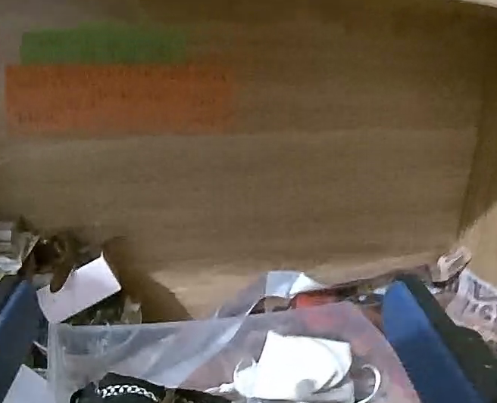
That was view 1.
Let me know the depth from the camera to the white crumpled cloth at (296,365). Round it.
approximately 32cm

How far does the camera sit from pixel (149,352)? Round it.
approximately 38cm

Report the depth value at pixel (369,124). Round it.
approximately 48cm

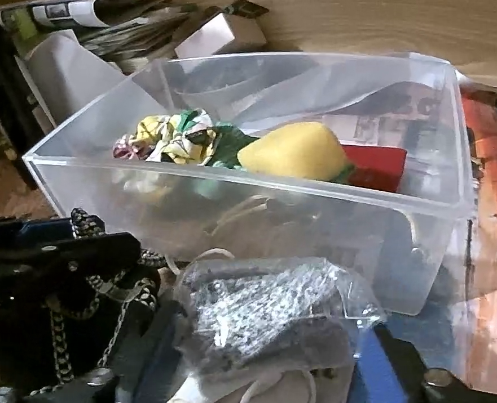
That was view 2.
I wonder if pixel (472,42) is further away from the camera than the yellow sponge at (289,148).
yes

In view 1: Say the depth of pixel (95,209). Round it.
approximately 42cm

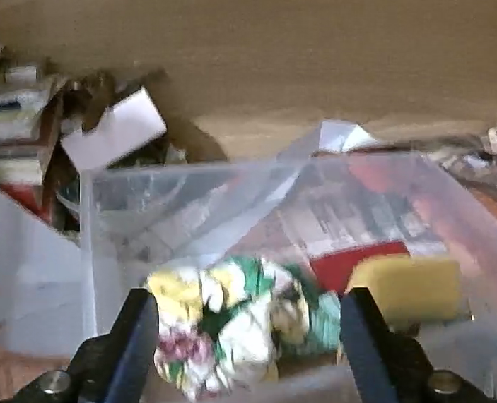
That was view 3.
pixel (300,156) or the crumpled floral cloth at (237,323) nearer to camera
the crumpled floral cloth at (237,323)

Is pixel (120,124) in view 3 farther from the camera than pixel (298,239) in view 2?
yes

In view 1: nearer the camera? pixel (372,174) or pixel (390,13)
pixel (390,13)

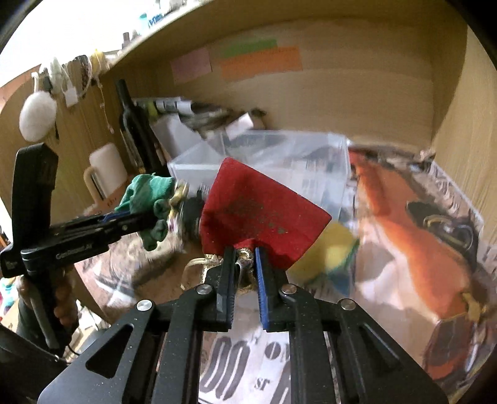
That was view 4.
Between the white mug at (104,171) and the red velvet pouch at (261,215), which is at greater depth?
the white mug

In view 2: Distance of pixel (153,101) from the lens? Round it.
approximately 30cm

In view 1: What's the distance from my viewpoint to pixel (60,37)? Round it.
approximately 35cm

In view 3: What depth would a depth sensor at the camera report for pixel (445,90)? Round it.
approximately 44cm

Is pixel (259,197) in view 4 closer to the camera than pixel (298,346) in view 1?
yes

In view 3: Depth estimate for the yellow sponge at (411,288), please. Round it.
approximately 22cm

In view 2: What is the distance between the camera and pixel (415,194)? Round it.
approximately 21cm

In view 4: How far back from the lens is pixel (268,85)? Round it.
approximately 39cm

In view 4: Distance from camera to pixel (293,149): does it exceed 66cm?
no

